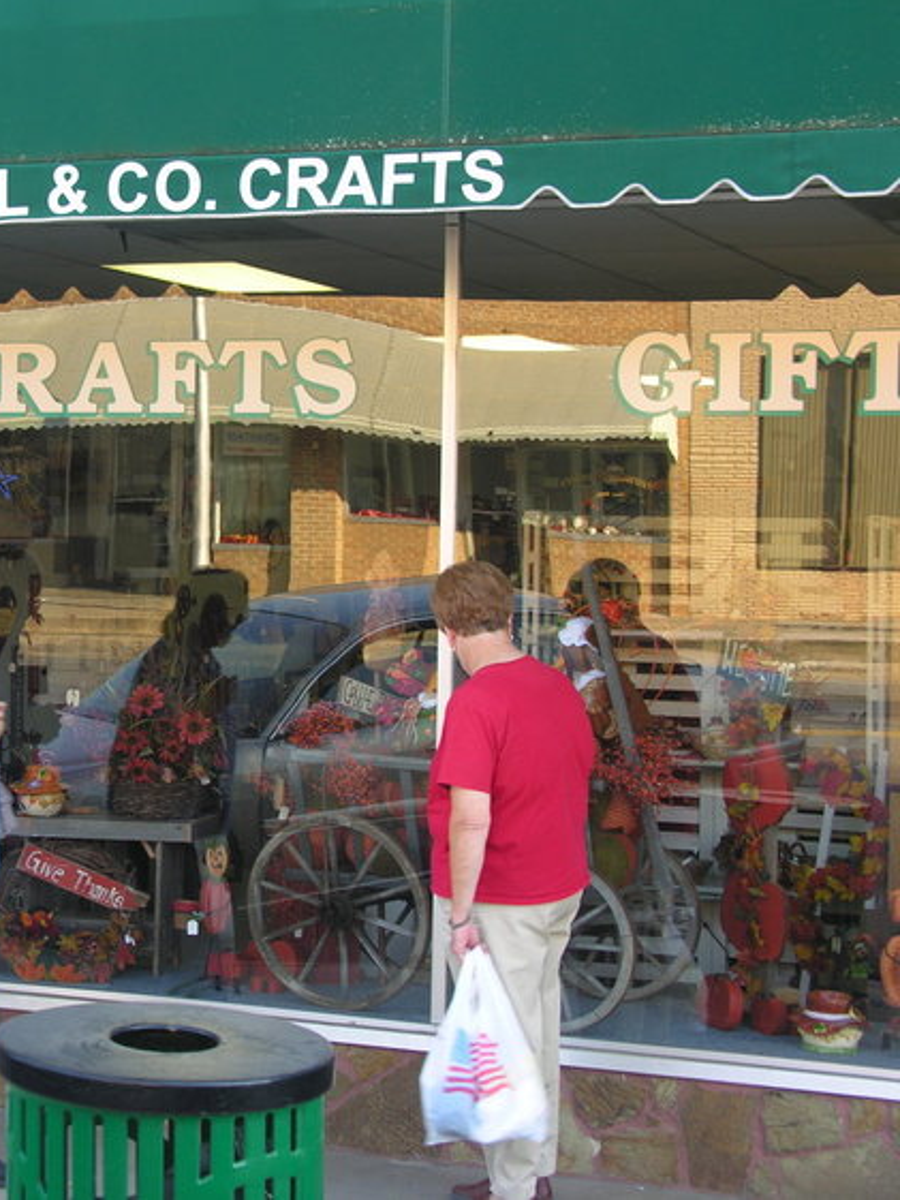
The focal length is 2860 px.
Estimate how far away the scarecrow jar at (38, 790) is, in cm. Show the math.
Opposite edges: (38, 762), (38, 817)
Physical size ≈ 16.9 cm
Size in pixels = 817 − 762 = 55 px
Depth = focal length × physical size / size in pixels = 2860 × 16.9 / 55 = 878.8 cm
